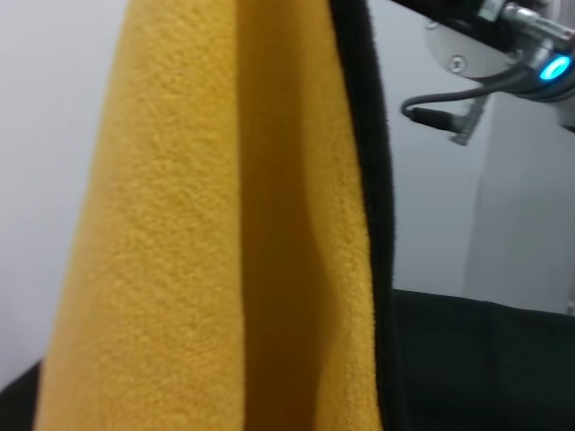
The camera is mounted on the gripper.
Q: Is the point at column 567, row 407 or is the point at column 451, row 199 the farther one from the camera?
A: point at column 451, row 199
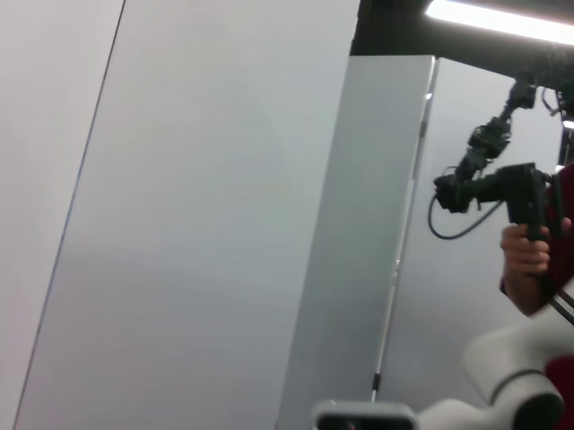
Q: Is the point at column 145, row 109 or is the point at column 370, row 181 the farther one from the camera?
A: point at column 370, row 181
